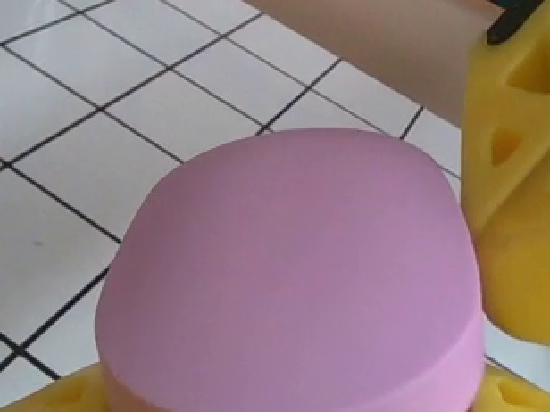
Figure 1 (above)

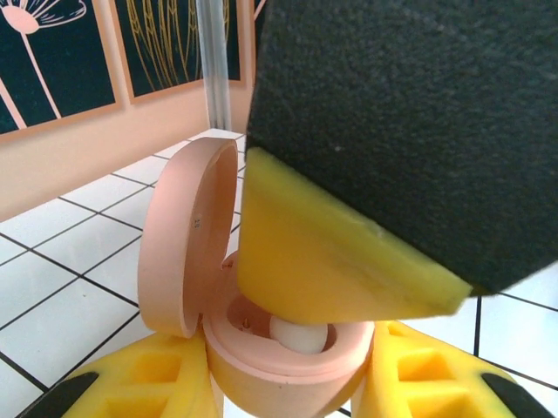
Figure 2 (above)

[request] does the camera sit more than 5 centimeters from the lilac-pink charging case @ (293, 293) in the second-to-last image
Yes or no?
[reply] yes
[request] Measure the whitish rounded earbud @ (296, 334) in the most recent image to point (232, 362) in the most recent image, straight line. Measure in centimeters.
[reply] 1.4 centimeters
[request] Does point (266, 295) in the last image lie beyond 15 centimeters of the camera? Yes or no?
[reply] no
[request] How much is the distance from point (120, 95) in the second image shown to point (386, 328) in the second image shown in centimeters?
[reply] 66.6 centimeters
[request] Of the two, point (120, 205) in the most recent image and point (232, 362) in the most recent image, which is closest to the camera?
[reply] point (232, 362) in the most recent image
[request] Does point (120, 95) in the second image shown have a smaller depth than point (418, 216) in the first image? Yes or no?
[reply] no
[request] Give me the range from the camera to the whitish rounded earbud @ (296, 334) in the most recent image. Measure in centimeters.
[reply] 6.8 centimeters
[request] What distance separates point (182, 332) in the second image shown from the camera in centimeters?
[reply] 6.7 centimeters
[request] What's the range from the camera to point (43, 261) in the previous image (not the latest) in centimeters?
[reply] 40.8 centimeters
